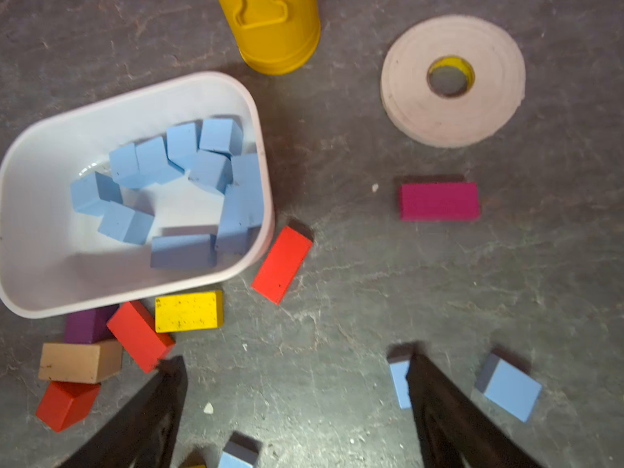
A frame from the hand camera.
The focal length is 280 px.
Pick the one closer to the gripper's fingertips: the pink block located at (441, 201) or the small blue block located at (125, 224)? Answer in JSON. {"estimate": "pink block"}
Would a 3 cm advance of the gripper leave its fingertips short of the spot where they're even with the pale blue building block located at (503, 383)? Answer in JSON. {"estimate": true}
Someone wants to drag the pale blue building block located at (503, 383) to the small blue block located at (125, 224). Do they drag it right or left in the picture? Answer in JSON. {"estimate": "left"}
The pale blue building block located at (503, 383) is the goal: which vertical direction on screen gets the pink block located at (441, 201) there? Answer in JSON. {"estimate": "down"}
